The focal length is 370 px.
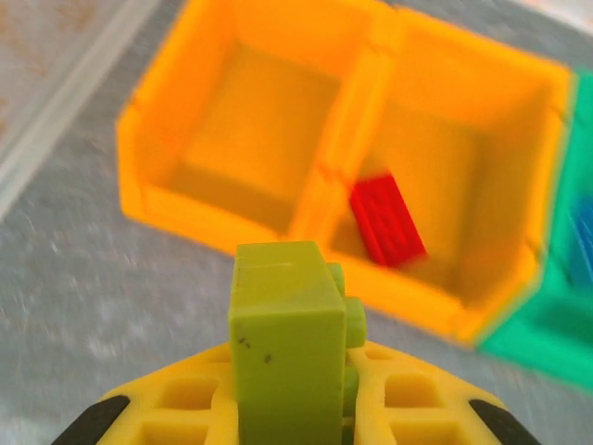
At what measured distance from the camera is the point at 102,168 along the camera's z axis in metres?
0.28

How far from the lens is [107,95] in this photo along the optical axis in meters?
0.29

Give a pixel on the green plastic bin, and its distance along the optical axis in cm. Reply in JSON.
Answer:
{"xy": [547, 343], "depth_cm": 21.7}

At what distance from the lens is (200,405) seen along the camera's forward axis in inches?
2.62

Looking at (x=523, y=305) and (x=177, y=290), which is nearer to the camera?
(x=523, y=305)

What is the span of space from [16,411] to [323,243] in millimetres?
228

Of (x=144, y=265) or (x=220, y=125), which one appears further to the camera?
(x=220, y=125)

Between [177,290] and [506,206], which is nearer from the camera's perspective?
[506,206]

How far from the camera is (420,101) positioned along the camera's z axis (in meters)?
0.29

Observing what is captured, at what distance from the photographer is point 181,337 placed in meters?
0.25

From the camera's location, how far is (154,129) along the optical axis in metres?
0.22

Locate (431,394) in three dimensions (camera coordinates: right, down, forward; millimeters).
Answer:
(25, 30, 64)

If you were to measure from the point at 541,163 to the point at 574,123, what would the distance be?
0.118 feet

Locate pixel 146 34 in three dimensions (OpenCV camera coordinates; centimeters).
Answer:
(-12.4, -16.1, 30.8)

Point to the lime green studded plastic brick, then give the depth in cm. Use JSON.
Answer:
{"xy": [287, 343], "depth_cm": 5.4}

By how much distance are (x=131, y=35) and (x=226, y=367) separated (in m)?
0.33

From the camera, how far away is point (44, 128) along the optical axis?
285mm

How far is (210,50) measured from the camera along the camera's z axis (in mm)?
252

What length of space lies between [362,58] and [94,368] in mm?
266
